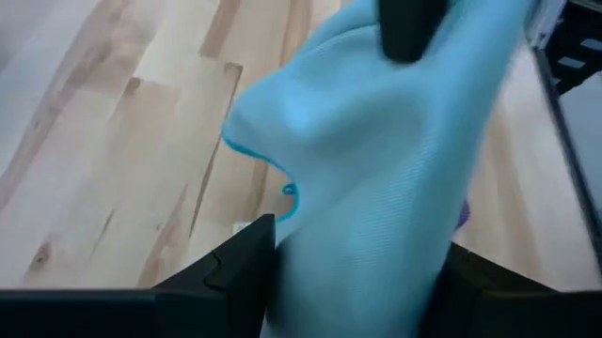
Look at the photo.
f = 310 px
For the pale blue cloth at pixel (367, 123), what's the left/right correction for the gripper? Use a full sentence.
The lateral offset of the pale blue cloth from the gripper fingertips is 0.6 centimeters to the right.
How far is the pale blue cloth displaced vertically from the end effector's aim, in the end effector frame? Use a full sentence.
On the wrist cam picture, the pale blue cloth is away from where the fingers aim, vertically, by 4.1 centimeters up.
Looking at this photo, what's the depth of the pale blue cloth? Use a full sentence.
The pale blue cloth lies at roughly 7.5 centimeters from the camera.
